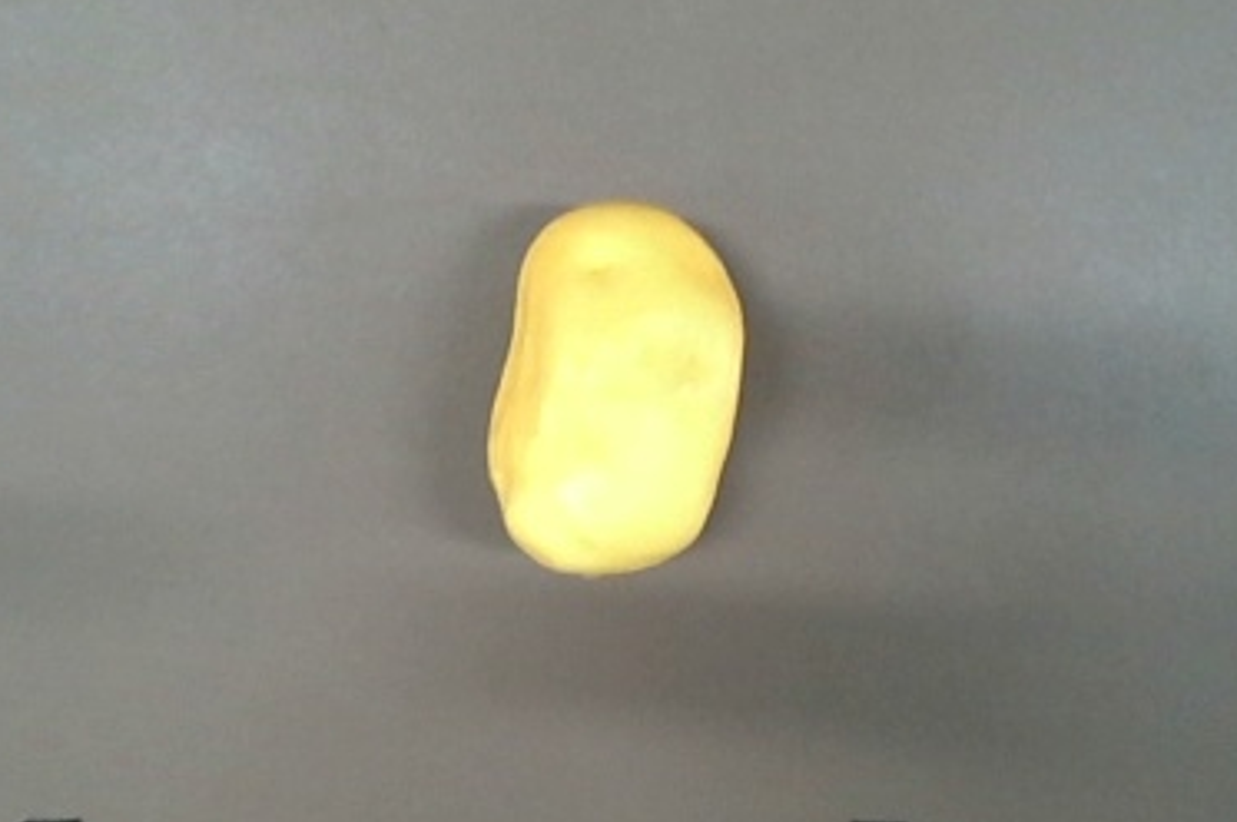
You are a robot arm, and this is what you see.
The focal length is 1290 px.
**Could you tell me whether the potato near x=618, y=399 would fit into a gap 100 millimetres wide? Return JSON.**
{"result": true}

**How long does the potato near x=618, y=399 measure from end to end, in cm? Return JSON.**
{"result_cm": 8.7}

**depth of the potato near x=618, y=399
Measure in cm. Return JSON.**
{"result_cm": 28.7}

